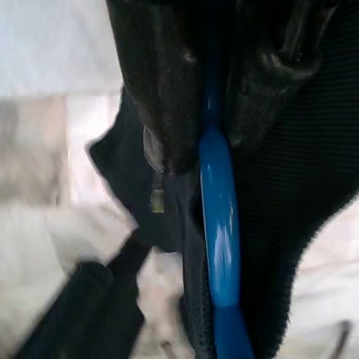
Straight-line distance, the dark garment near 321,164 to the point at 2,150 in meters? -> Approx. 1.001 meters.
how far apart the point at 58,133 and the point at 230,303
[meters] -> Approx. 0.859 meters.
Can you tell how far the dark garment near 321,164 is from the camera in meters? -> Approx. 0.075 meters.
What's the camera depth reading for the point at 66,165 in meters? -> Approx. 0.873 meters.
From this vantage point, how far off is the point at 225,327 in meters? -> Approx. 0.075 meters.
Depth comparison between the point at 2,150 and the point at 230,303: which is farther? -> The point at 2,150.
